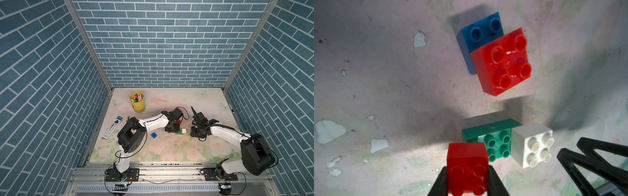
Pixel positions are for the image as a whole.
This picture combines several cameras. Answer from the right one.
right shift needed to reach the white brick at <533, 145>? Yes
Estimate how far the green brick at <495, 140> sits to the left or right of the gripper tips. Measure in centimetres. Right: 2.8 centimetres
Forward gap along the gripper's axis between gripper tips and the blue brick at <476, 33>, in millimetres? 27 millimetres
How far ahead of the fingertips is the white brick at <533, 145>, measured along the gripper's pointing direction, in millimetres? 6 millimetres
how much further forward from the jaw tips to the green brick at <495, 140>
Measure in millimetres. 20 millimetres
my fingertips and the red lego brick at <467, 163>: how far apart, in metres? 0.021 metres
